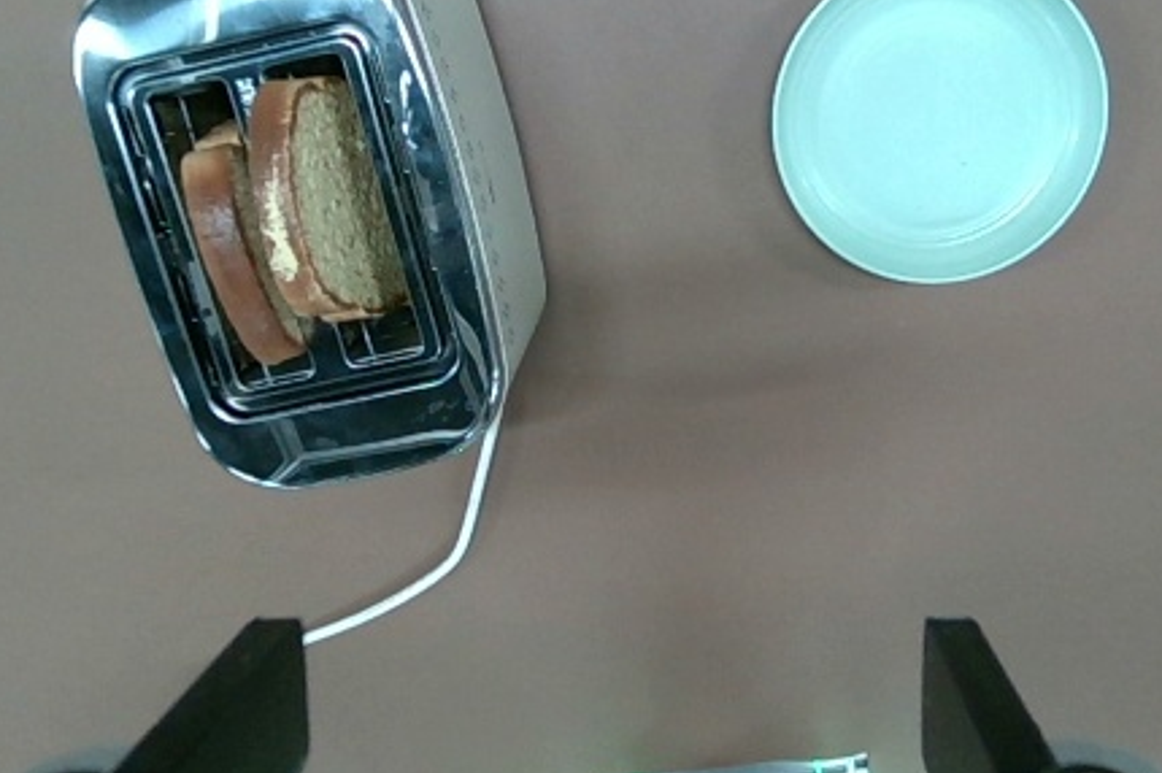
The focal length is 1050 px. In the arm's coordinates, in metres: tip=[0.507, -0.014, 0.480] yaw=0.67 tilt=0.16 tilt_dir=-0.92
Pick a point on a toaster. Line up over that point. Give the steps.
Toaster: pixel (185, 31)
Spot straight below the gripper: (668, 140)
Error right in the image ≈ -0.199 m
Error up in the image ≈ 0.080 m
Image right, in the arm's axes = (cos(yaw), sin(yaw)) = (cos(0.67), sin(0.67)) = (0.784, 0.621)
Image up, in the arm's axes = (-sin(yaw), cos(yaw)) = (-0.621, 0.784)
Move = error right · image right + error up · image up = -0.199 · (0.784, 0.621) + 0.080 · (-0.621, 0.784) = (-0.206, -0.061) m
New position = tip + move = (0.507, -0.014) + (-0.206, -0.061) = (0.301, -0.075) m
Length of the move = √((-0.206)² + (-0.061)²) = 0.215 m
Lined up to begin with (within 0.02 m)? 0.215 ≥ 0.02, so no
